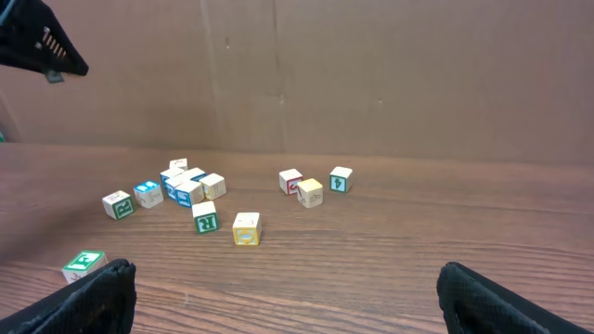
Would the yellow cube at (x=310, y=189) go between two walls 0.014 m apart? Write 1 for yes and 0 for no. 0
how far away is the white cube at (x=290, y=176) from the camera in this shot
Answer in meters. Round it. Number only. 0.48
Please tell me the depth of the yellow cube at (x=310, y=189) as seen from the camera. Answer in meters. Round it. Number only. 0.44
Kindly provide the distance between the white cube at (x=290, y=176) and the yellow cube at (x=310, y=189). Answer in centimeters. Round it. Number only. 5
